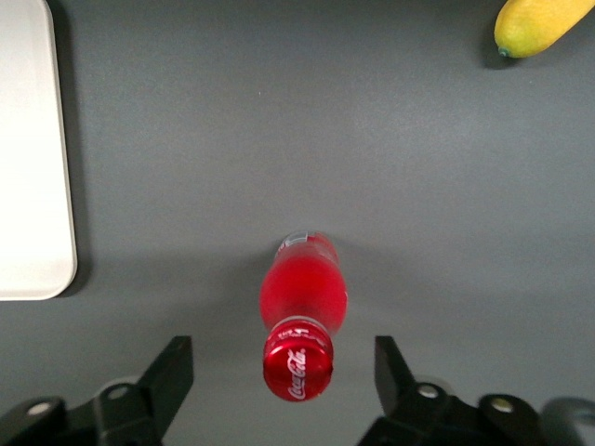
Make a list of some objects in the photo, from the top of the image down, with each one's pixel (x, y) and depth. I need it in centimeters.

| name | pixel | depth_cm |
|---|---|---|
| white tray | [38, 254] | 31.2 |
| red Coca-Cola bottle | [304, 295] | 16.7 |

